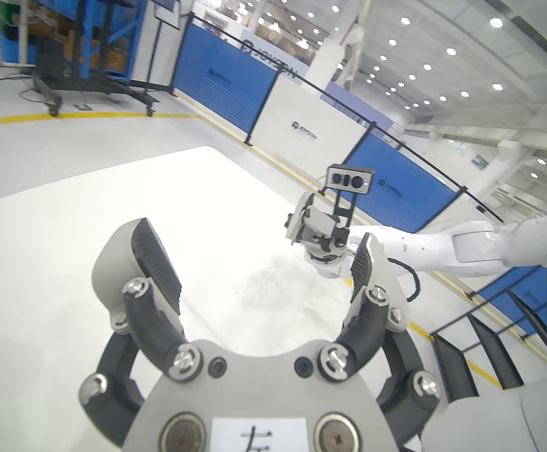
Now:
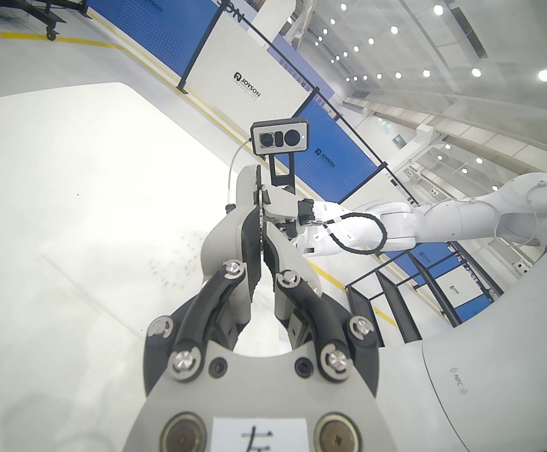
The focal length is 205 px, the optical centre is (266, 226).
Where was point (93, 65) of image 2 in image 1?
[181, 133]
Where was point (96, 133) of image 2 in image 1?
[193, 185]
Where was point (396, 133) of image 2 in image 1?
[474, 153]
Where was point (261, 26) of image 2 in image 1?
[313, 78]
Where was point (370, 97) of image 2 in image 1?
[435, 120]
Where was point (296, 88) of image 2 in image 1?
[351, 126]
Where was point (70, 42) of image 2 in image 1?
[163, 117]
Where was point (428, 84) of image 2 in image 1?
[502, 98]
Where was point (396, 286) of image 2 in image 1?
[497, 334]
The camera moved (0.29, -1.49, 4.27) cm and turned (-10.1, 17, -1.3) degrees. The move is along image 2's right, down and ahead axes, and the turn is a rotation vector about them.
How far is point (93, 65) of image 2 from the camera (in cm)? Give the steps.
Match in image 1: (181, 133)
Lens distortion: too large to triangulate
Depth by eye ≈ 166.6 cm
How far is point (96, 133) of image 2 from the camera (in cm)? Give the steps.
Match in image 1: (193, 185)
Lens distortion: too large to triangulate
Depth by eye ≈ 36.1 cm
